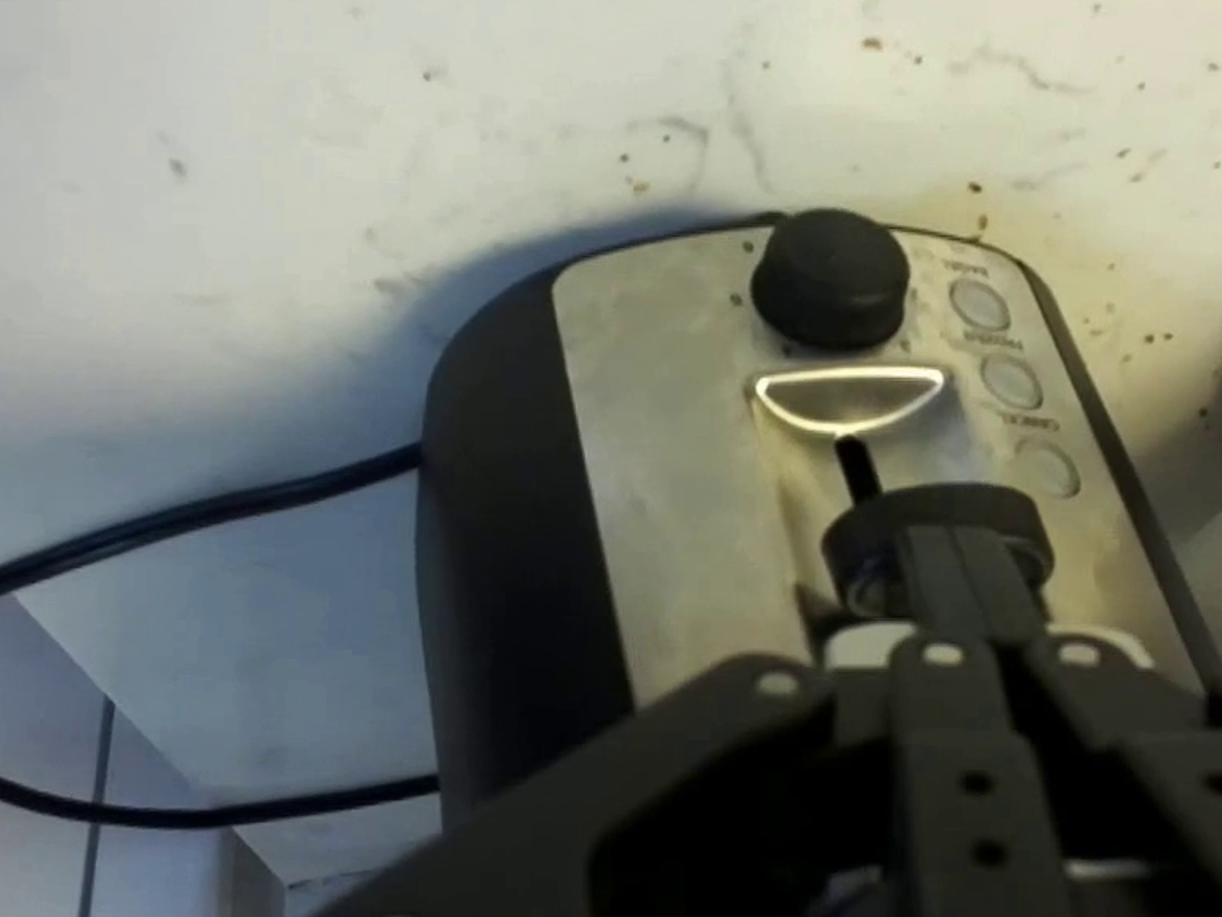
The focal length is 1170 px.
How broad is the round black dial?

It's about 2.8 centimetres across.

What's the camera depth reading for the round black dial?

Estimated at 21.4 centimetres.

